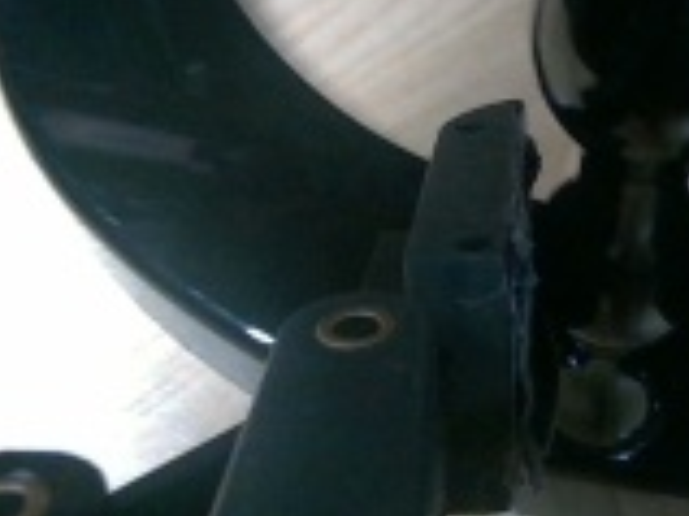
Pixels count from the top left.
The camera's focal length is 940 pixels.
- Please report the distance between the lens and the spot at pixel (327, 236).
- 12.5 cm
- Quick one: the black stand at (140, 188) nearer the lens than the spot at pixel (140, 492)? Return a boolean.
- false
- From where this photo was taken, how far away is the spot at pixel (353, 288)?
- 11.9 cm
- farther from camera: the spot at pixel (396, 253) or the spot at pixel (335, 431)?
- the spot at pixel (396, 253)
